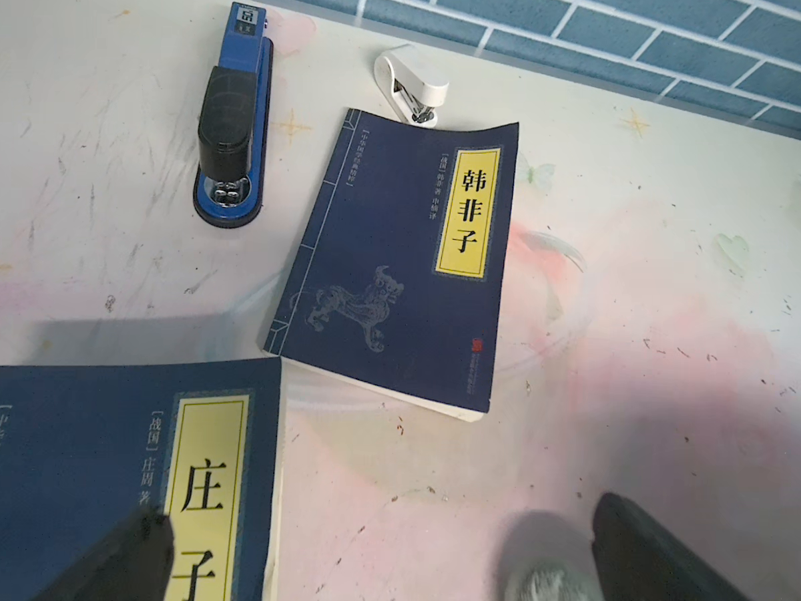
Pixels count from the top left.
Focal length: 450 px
Operator: How far does the small white stapler at column 411, row 81 sit from the gripper fingertips (millimeters)? Return JSON.
Robot: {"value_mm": 285}
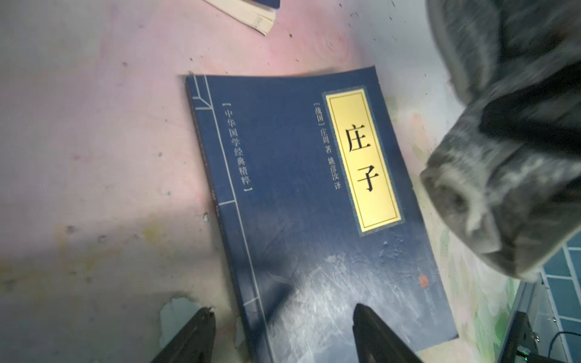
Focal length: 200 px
Operator: How far does the book at column 323, row 230 sit from the gripper fingertips (millimeters)? Return JSON.
Robot: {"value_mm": 47}
